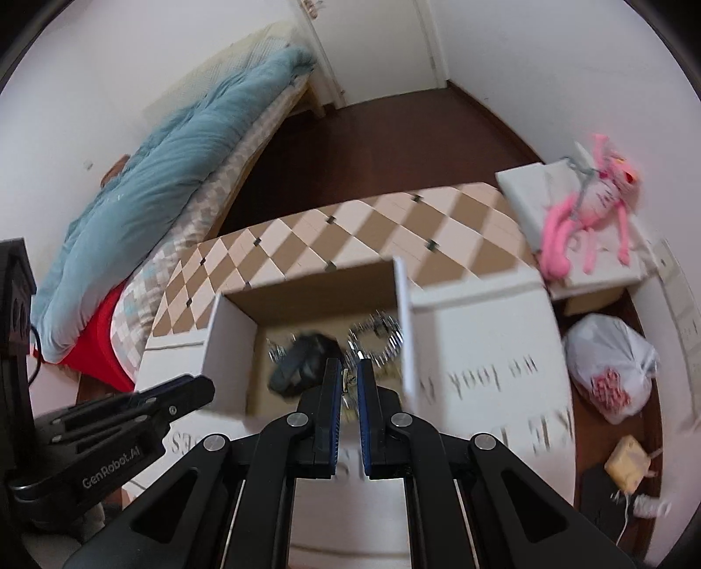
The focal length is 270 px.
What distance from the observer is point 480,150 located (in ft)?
3.476

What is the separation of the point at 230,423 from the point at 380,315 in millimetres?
199

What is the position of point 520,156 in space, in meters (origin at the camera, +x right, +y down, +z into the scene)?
(0.824, -0.675, 0.970)

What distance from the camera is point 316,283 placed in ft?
0.770

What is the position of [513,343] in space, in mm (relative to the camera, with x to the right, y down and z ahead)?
(148, 41, 207)

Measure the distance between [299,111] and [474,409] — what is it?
2.391 m

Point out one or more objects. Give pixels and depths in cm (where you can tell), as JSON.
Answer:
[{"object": "teal quilt", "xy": [175, 175], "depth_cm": 48.5}, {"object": "box", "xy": [231, 333], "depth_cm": 25.7}, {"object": "tied plastic bag", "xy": [612, 371]}, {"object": "pink plush toy", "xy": [587, 219]}]

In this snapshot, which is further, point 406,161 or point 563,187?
point 406,161

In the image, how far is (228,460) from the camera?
0.056 m

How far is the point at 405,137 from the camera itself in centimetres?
128.6

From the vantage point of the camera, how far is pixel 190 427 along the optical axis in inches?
10.29

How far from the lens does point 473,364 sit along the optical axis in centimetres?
21.1

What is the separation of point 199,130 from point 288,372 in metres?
0.741

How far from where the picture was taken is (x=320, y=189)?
48.35 inches

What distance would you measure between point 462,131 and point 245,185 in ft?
4.428

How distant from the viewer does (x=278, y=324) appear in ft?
0.967

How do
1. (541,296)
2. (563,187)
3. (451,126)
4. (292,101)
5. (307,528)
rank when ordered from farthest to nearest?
1. (451,126)
2. (292,101)
3. (563,187)
4. (541,296)
5. (307,528)

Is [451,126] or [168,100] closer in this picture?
[451,126]
